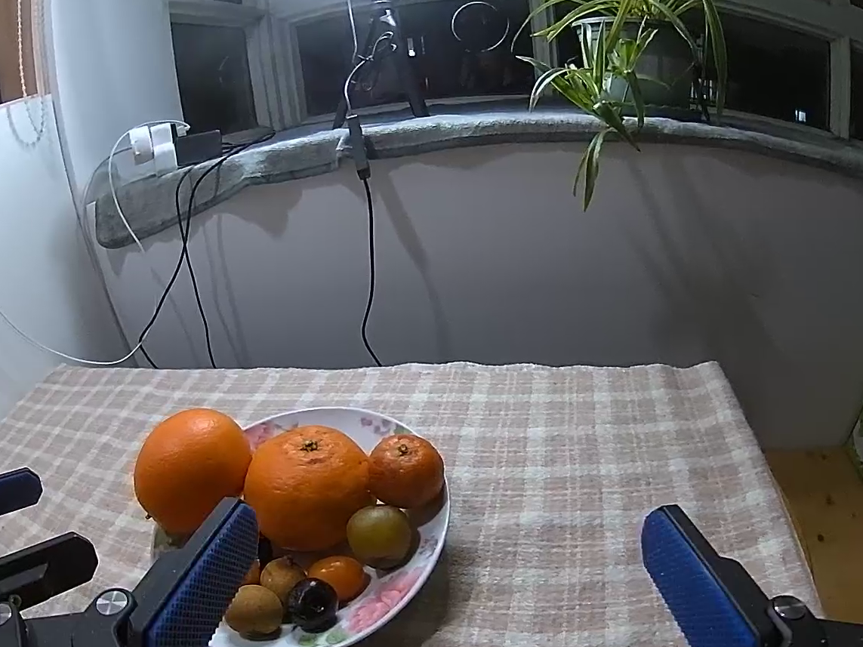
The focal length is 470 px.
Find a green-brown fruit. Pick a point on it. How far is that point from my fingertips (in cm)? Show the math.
Where the fingertips would meet: pixel (451, 500), depth: about 12.9 cm
Green-brown fruit: pixel (379, 534), depth: about 20.6 cm
Forward = object depth - fingertip depth = 20.6 - 12.9 = 7.7 cm
Right of the fingertips: about -3.3 cm
Down from the fingertips: about 3.9 cm
Total distance = sqrt(forward^2 + right^2 + down^2) = sqrt(7.7^2 + (-3.3)^2 + 3.9^2) = 9.2 cm
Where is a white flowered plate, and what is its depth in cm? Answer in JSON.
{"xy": [402, 587], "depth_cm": 19.4}
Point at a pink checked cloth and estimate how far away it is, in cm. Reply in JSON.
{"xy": [557, 439], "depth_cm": 30.7}
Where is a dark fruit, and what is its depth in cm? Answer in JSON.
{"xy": [312, 602], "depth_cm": 18.2}
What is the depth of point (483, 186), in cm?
44.5
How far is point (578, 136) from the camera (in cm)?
39.6
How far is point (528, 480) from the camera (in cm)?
28.0
